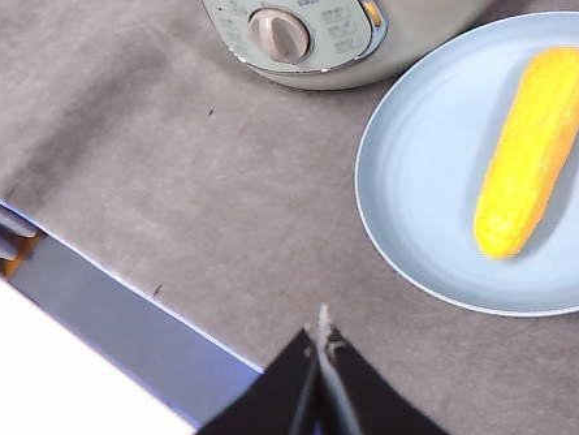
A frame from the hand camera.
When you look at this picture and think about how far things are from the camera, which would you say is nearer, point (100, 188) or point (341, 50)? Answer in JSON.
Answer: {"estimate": "point (341, 50)"}
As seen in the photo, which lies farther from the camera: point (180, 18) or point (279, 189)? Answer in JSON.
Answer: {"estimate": "point (180, 18)"}
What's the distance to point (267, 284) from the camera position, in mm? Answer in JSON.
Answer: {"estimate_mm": 386}
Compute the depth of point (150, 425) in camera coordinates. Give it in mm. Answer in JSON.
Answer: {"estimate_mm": 376}
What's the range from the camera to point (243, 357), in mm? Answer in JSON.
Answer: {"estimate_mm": 369}
